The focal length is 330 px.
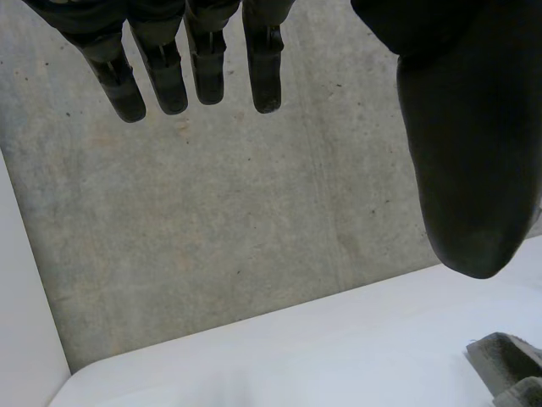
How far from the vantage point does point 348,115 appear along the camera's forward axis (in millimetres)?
689

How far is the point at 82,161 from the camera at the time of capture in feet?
2.028

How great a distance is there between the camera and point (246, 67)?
64.7cm

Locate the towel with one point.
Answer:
(509, 368)

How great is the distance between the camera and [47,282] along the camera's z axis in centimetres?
62.7

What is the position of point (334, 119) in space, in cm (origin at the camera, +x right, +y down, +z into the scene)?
(13.0, -18.0, 68.5)

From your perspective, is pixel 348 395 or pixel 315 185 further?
pixel 315 185

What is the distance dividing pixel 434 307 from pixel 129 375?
55.0 centimetres

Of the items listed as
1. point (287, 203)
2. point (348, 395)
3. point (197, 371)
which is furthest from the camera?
point (287, 203)

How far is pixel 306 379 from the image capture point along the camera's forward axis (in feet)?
1.550

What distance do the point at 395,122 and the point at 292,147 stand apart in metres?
0.232

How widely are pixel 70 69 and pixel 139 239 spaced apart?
0.336 meters

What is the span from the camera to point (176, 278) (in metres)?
0.663

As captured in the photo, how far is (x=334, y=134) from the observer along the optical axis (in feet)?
2.256

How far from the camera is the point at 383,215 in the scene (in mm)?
720

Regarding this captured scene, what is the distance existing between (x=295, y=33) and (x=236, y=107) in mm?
188

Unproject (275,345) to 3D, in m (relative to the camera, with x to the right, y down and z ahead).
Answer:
(0.007, 0.240, 0.571)
